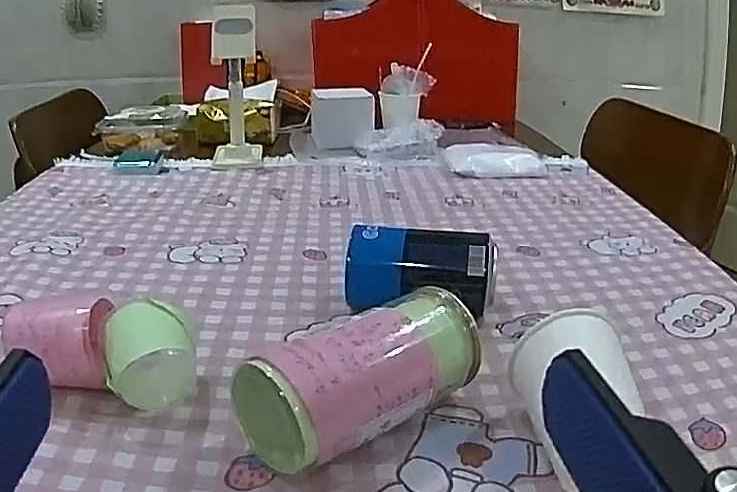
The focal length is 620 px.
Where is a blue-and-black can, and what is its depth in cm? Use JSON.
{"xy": [387, 259], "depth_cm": 45.2}
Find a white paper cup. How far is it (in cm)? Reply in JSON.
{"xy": [581, 327], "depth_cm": 31.1}
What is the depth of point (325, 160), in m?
0.91
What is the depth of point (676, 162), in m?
0.82
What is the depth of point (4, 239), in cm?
62.7
